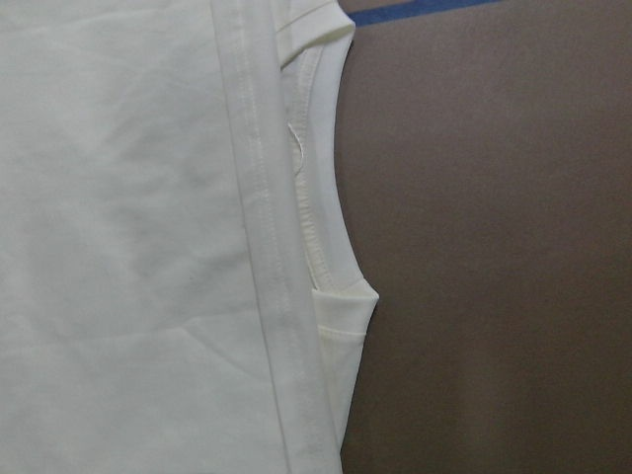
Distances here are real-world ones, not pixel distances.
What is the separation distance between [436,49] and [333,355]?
0.618 feet

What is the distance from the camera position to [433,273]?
0.851 feet

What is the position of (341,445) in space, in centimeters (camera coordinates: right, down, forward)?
(1.4, 12.0, 26.1)

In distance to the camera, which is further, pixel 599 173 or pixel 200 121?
pixel 200 121

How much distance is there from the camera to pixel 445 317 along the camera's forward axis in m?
0.26

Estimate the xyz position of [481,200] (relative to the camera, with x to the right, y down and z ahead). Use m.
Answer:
(0.093, -0.020, 0.258)

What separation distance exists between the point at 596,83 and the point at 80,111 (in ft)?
1.04

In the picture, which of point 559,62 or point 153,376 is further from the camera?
point 153,376

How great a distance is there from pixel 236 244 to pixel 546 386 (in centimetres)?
19.1

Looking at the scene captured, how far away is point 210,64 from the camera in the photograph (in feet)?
0.95

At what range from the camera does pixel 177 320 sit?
27.9 cm

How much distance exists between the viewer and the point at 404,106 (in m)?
0.27

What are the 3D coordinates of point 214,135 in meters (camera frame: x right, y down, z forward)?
(-0.064, -0.062, 0.284)

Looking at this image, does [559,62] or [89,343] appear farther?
[89,343]

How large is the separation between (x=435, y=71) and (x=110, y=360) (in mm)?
265

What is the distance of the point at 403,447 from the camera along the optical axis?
0.26 m

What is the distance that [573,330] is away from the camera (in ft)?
0.81

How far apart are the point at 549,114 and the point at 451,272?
0.342ft

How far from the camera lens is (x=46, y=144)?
305mm

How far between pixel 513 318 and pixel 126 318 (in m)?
0.23

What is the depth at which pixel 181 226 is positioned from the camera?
0.28 m
